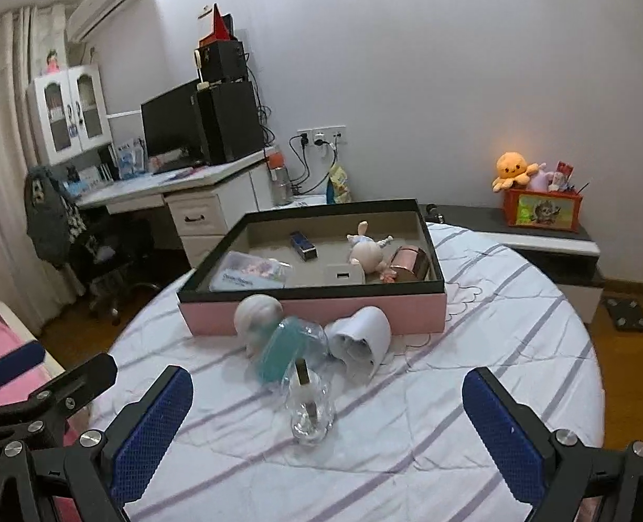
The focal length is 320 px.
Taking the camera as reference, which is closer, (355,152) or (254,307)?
(254,307)

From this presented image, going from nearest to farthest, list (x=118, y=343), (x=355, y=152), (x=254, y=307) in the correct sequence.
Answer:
(x=254, y=307) < (x=118, y=343) < (x=355, y=152)

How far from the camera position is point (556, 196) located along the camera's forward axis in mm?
1003

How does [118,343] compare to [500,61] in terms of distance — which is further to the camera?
[500,61]

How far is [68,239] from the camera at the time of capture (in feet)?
4.500

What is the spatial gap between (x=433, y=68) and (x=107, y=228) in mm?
1925

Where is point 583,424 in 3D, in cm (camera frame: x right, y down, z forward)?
(20.5, 12.4, 16.5)

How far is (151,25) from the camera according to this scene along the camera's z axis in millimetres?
1451

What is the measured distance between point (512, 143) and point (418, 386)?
134.2 centimetres

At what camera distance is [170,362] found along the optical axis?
31.1 centimetres

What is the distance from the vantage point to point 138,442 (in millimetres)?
65

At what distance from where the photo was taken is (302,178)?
1.630 m

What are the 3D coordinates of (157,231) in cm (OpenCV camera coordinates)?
(-128.4, -24.0, 229.8)

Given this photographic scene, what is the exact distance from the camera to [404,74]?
120.7cm

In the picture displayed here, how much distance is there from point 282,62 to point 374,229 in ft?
4.234

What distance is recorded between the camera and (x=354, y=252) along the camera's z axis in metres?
0.396

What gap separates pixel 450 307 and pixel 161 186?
1342 millimetres
